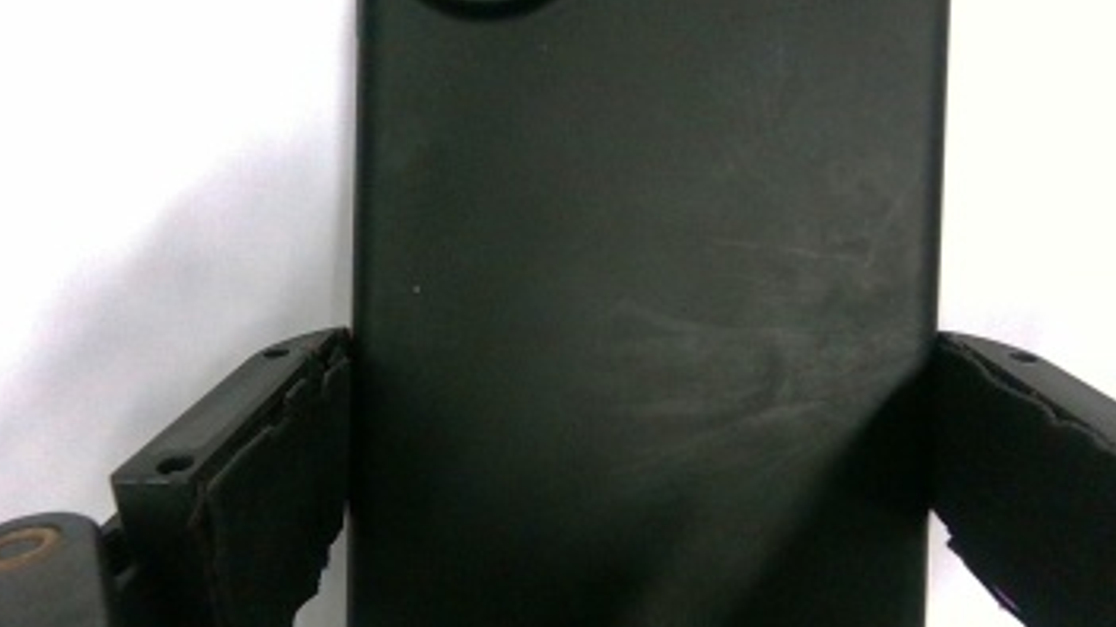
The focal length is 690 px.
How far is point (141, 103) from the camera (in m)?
0.098
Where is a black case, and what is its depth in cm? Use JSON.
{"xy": [650, 160], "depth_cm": 8.7}
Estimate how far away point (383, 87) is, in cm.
8.6
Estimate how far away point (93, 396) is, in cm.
10.0
